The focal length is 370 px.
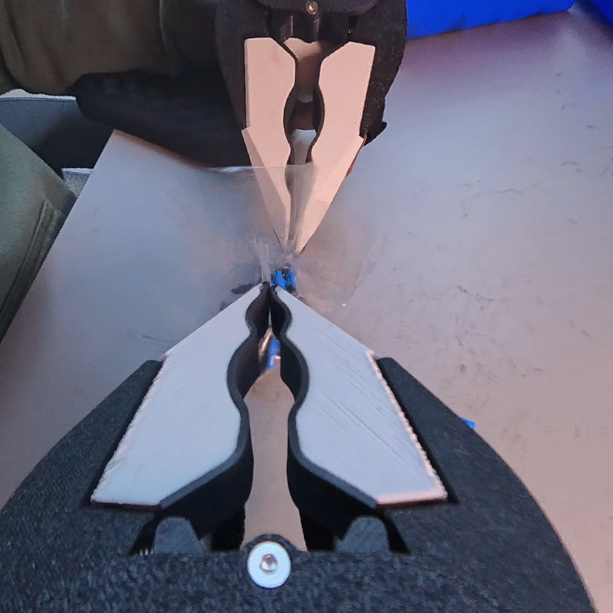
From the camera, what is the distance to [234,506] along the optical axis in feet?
0.231

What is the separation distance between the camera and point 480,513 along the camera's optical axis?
6.3cm

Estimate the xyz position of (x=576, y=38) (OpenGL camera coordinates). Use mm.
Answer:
(289, 287, -455)

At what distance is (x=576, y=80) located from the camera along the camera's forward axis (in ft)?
1.335

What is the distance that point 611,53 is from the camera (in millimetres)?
444

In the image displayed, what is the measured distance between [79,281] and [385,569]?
228mm

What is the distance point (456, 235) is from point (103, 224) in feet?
0.791

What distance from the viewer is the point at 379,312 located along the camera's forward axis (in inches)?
9.12

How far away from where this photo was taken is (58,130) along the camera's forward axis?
1.206 feet

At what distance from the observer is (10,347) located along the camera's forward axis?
186 millimetres

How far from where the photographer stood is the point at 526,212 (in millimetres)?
295

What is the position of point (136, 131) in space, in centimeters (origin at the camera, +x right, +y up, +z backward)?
(-13.3, 13.3, -28.3)

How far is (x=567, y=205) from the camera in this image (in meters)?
0.305

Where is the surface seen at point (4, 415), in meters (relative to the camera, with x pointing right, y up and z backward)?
(-0.152, -0.055, -0.168)
